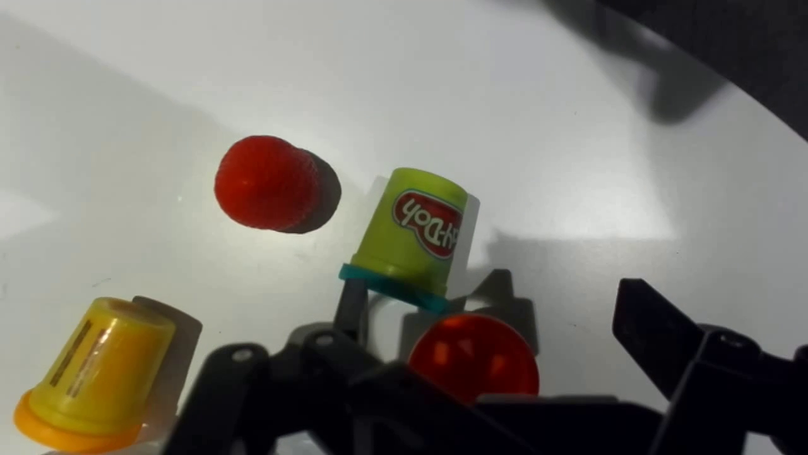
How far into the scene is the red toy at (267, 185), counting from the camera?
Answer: I'd say 192 millimetres.
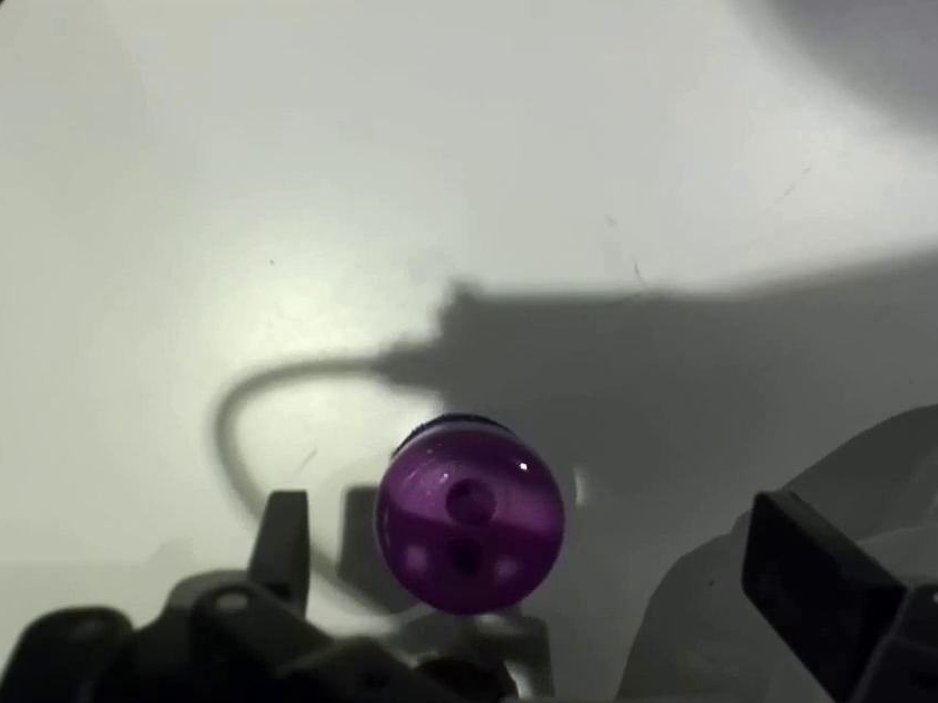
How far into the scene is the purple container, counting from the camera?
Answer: I'd say 192 millimetres.
